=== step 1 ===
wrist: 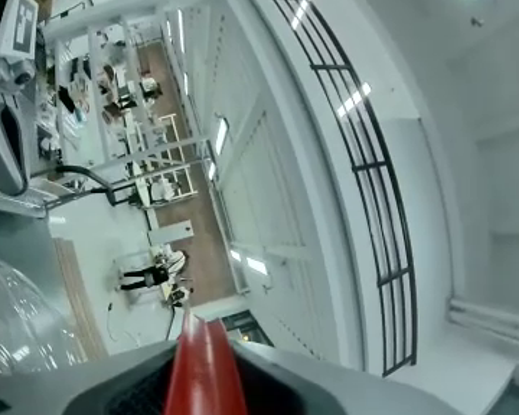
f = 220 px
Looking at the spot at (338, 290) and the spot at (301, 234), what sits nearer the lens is the spot at (338, 290).
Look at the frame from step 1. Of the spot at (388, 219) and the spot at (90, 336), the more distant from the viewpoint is the spot at (388, 219).
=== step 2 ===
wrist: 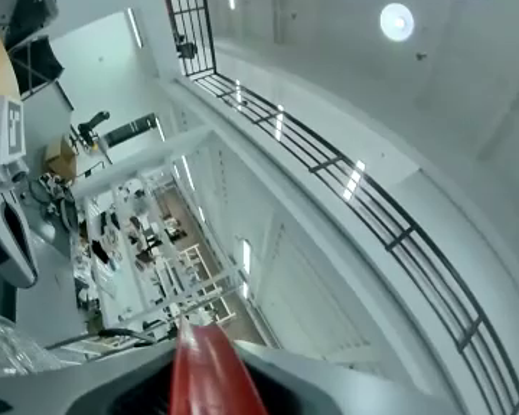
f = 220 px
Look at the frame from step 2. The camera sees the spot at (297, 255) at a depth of 3.07 metres.
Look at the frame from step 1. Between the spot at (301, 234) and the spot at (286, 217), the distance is 0.42 metres.
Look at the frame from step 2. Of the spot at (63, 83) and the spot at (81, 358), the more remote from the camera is the spot at (63, 83).
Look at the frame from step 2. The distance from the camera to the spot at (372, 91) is 3.57 metres.
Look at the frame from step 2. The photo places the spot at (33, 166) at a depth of 1.75 metres.
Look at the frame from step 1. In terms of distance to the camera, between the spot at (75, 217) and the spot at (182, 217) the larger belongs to the spot at (182, 217).
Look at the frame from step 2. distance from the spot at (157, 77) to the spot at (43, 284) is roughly 6.05 metres
